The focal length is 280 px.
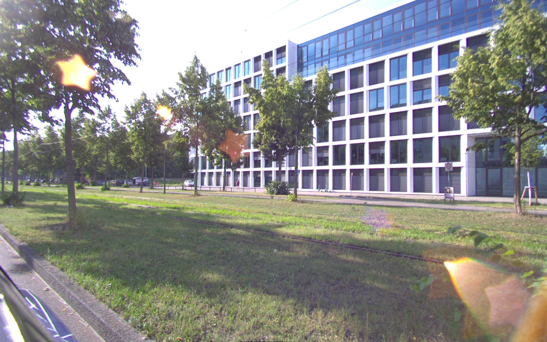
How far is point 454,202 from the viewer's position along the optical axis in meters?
21.1

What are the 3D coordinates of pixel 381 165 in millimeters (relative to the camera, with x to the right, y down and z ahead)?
(14372, -612, 36296)

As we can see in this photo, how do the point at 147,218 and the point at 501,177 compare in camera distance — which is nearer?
the point at 147,218

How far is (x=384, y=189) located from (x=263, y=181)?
20.8 m

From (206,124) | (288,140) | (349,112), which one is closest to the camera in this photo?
(206,124)

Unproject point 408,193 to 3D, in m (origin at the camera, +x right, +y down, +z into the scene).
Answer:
(16.74, 2.73, 34.07)

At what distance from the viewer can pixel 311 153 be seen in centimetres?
4336

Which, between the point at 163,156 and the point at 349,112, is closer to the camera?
the point at 349,112

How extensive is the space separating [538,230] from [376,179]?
1181 inches

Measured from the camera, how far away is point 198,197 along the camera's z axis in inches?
861

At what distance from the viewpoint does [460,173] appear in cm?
3105

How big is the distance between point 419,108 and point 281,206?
26.6m

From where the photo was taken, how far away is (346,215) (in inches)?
451

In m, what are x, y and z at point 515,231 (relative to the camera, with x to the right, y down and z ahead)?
(6.55, 1.59, 7.56)

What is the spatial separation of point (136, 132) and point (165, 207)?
18.5m

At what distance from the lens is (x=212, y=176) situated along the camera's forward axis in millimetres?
59679

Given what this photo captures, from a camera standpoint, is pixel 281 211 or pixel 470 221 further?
pixel 281 211

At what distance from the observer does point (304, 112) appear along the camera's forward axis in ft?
52.6

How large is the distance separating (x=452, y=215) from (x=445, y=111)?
26111mm

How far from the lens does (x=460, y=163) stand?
30732 millimetres

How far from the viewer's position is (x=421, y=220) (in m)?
9.90

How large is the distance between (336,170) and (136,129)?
26.2 meters

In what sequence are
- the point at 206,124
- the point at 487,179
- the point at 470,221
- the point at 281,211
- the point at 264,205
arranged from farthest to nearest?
the point at 487,179, the point at 206,124, the point at 264,205, the point at 281,211, the point at 470,221
